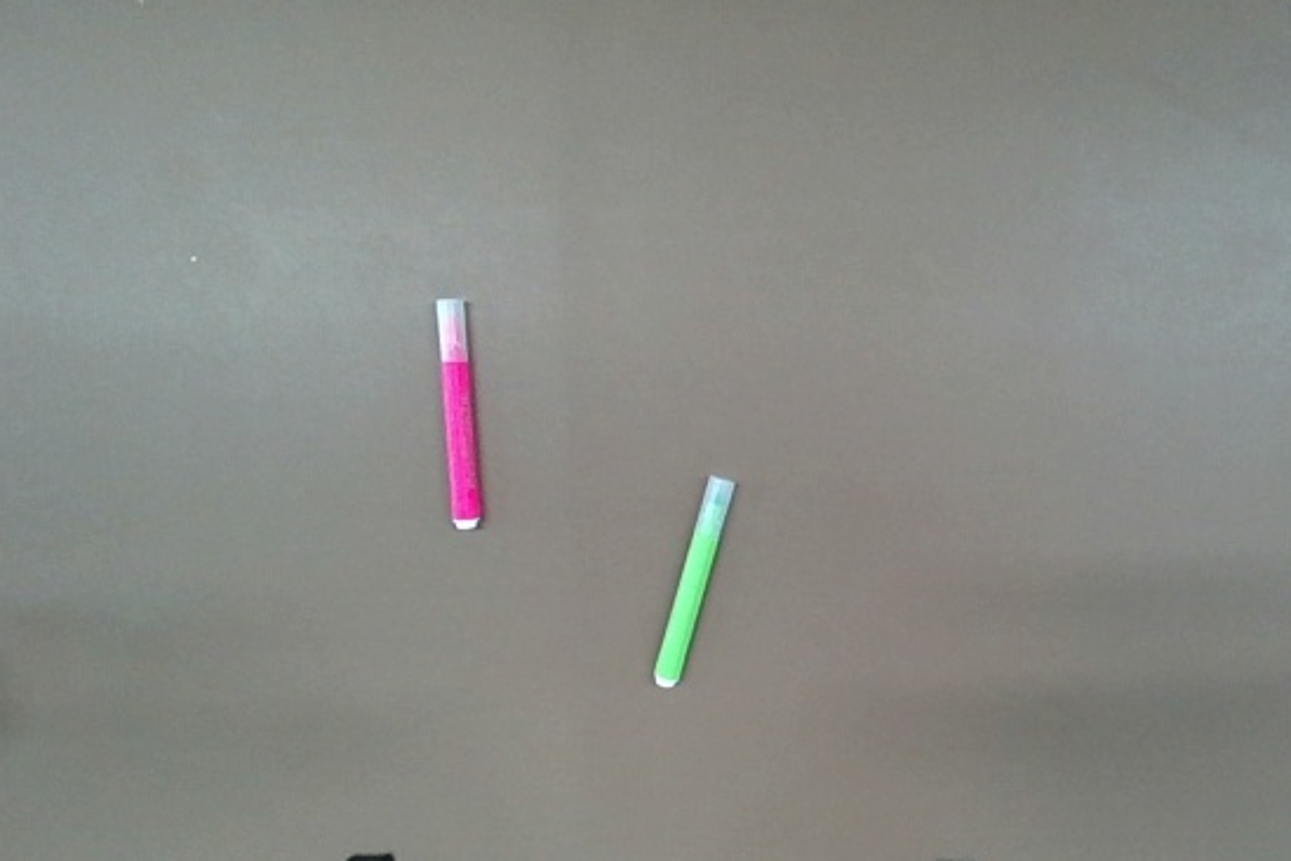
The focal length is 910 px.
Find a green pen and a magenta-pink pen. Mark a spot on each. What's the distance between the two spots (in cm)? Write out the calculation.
Green pen: at (718, 490), depth ≈ 54.0 cm
Magenta-pink pen: at (466, 502), depth ≈ 53.7 cm
Offset across the image ≈ 14.9 cm
Depth offset = 54.0 − 53.7 = 0.3 cm
Total distance = √(offset across the image² + depth offset²) = √(14.9² + 0.3²) = 14.9 cm
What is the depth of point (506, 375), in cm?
53.4
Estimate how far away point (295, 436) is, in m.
0.541
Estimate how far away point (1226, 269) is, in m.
0.522
